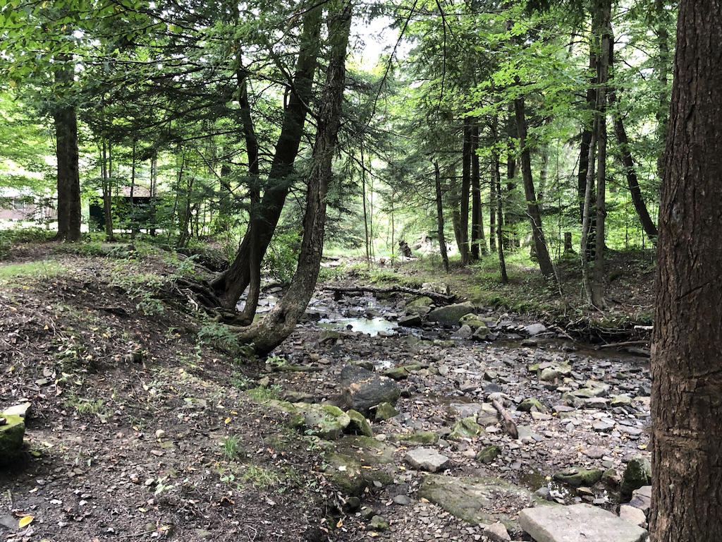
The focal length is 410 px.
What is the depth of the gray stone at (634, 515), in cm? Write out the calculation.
Endpoints: (619, 510), (646, 520)
Physical size ≈ 26.0 cm
Apparent size = √((646 − 619)² + (520 − 510)²) = 29 px
Depth = focal length × physical size / apparent size = 410 × 26.0 / 29 = 367.6 cm
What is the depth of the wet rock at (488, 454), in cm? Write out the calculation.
Endpoints: (479, 462), (497, 446)
Physical size ≈ 30.3 cm
Apparent size = √((497 − 479)² + (462 − 446)²) = 24 px
Depth = focal length × physical size / apparent size = 410 × 30.3 / 24 = 517.6 cm
